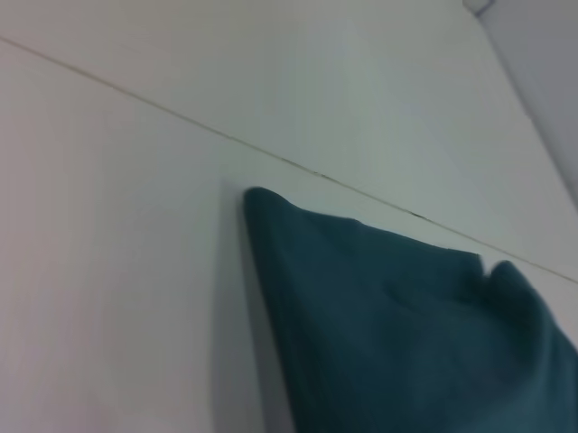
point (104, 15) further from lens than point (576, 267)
Nope.
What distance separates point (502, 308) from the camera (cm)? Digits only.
37.7
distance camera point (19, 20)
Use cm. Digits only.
27.4
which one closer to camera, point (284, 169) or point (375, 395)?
point (375, 395)
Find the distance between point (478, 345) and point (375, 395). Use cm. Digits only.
9.8
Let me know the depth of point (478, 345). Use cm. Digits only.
31.5
